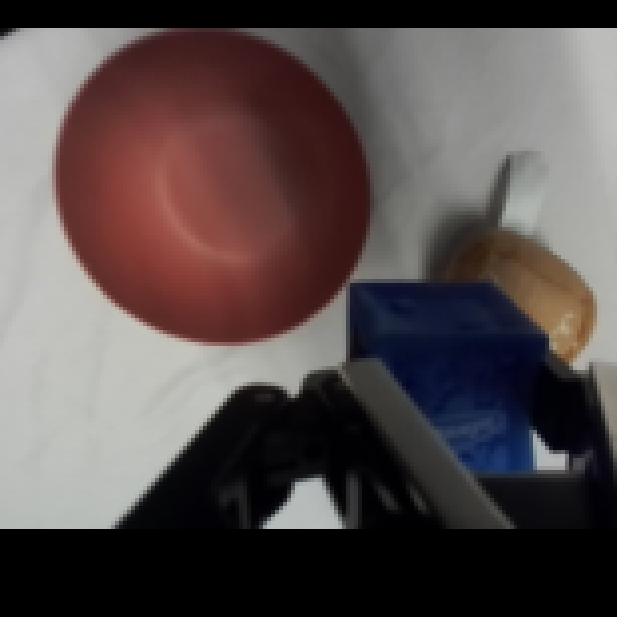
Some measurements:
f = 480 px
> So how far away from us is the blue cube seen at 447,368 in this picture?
Depth: 13.0 centimetres.
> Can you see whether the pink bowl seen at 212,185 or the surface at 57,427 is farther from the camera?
The surface at 57,427 is further.
